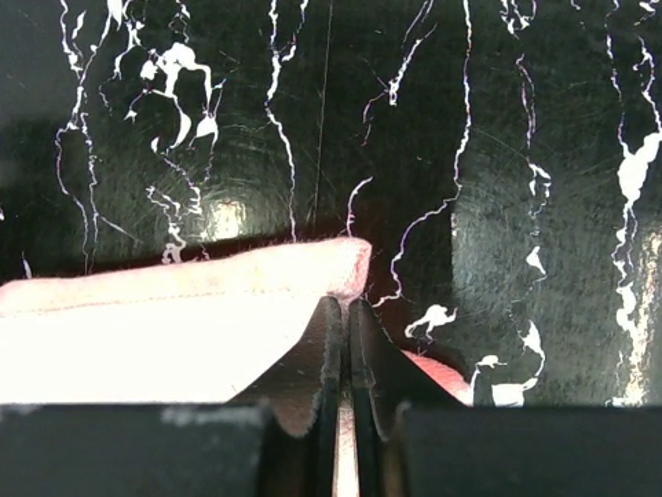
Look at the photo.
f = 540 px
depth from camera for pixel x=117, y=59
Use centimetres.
22.8 cm
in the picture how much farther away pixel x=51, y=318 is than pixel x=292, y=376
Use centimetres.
13.1 cm
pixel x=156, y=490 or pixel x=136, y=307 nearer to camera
pixel x=156, y=490
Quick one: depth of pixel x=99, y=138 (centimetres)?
23.5 cm
